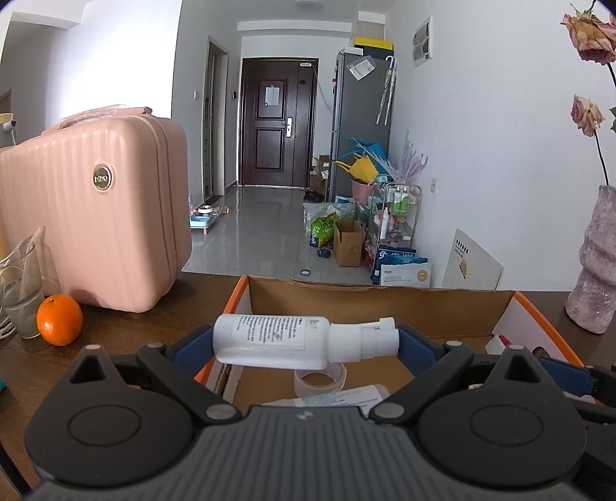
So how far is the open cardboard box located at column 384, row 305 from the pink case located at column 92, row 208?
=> 33.0 cm
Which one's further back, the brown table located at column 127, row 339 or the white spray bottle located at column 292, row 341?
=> The brown table
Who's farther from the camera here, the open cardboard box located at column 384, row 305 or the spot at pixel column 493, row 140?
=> The spot at pixel column 493, row 140
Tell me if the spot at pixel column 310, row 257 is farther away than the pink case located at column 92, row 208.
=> Yes
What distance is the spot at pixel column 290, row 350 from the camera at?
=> 13.0 cm
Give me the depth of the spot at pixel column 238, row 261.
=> 219.8 cm
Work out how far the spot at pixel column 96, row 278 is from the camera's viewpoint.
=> 27.7 cm
